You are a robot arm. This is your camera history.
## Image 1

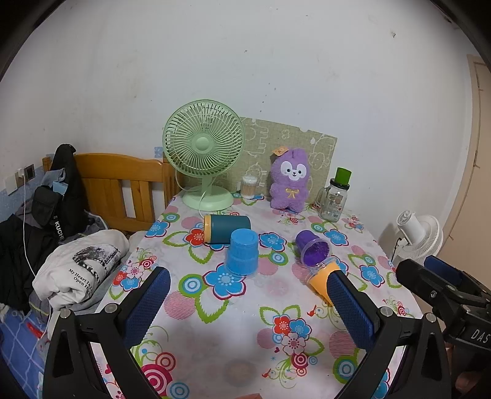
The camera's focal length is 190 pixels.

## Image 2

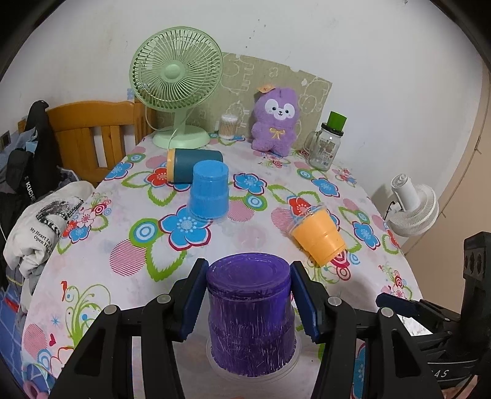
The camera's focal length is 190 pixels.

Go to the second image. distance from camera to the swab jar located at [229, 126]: 548 millimetres.
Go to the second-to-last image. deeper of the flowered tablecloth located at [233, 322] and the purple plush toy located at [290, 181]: The purple plush toy.
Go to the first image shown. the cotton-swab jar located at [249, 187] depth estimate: 678 millimetres.
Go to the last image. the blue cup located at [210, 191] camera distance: 266 millimetres.
